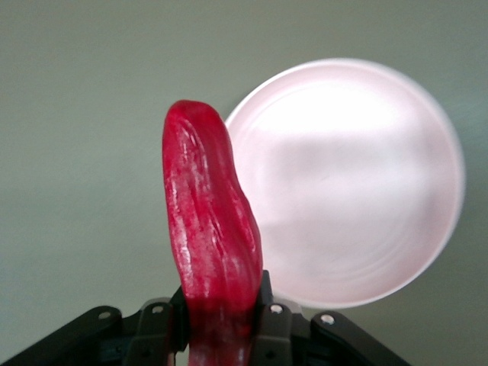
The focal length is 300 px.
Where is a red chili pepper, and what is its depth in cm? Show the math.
Pixel: (214, 232)
Opposite edges: (171, 238), (256, 226)
Apparent size = √((256 − 171)² + (238 − 226)²) = 86 px
Actual size ≈ 3.4 cm
Depth = focal length × actual size ÷ apparent size = 300 × 3.4 ÷ 86 = 11.9 cm
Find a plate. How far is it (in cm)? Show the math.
Pixel: (349, 165)
Opposite edges: (319, 60), (388, 294)
Apparent size = √((388 − 319)² + (294 − 60)²) = 244 px
Actual size ≈ 19.6 cm
Depth = focal length × actual size ÷ apparent size = 300 × 19.6 ÷ 244 = 24.1 cm
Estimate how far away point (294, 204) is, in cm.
25.7
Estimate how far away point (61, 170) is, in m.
0.278
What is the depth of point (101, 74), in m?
0.268
